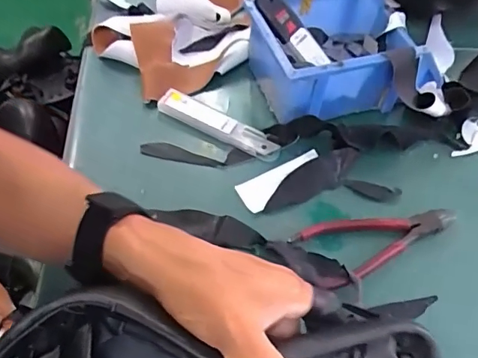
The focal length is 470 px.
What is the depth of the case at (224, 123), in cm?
45.9
